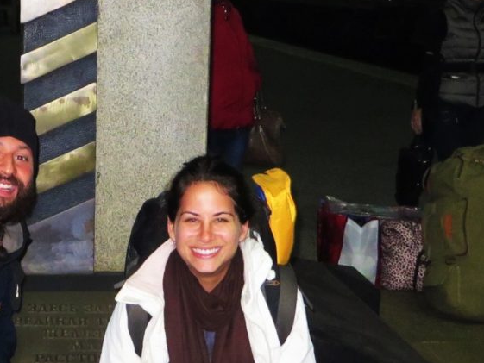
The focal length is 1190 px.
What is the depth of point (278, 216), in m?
4.375
